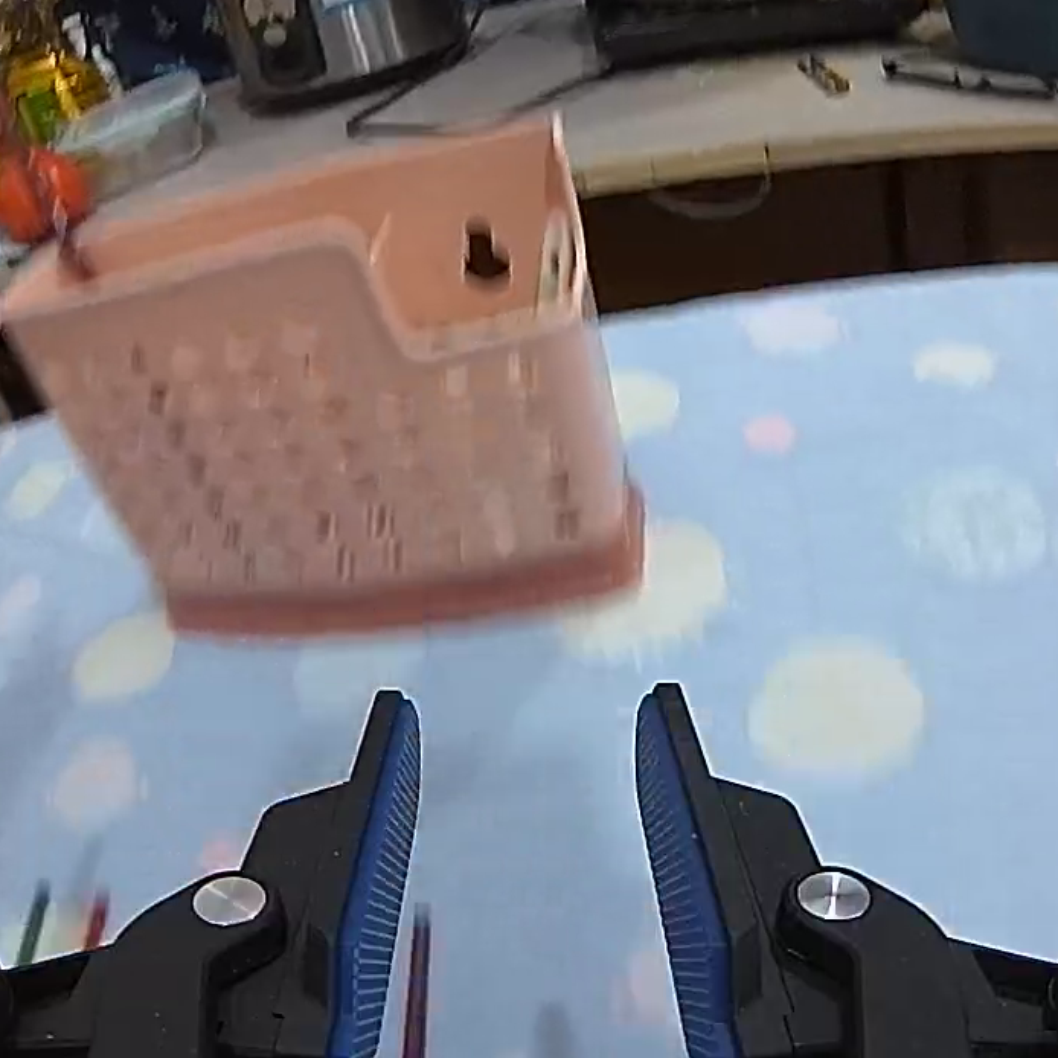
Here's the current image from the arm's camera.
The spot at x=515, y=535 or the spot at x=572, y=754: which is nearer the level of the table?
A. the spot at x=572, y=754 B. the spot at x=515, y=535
A
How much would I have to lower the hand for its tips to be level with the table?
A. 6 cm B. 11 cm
B
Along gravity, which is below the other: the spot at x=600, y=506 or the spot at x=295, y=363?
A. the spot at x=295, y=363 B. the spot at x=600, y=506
B
